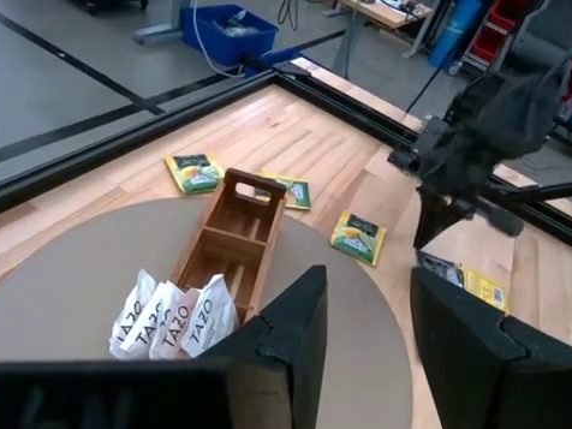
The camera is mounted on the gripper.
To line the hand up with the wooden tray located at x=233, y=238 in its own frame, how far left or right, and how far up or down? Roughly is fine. Left: 11 cm and down: 9 cm
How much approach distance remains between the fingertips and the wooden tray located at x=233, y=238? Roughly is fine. 26 cm
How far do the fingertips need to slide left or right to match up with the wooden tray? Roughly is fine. Left: 11 cm
